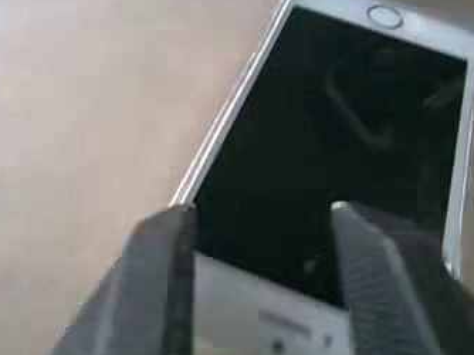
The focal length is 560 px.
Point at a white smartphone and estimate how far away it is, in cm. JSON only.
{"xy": [369, 71], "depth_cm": 17.4}
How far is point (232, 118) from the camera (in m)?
0.158
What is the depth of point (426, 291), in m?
0.070
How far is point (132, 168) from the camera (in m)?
0.142
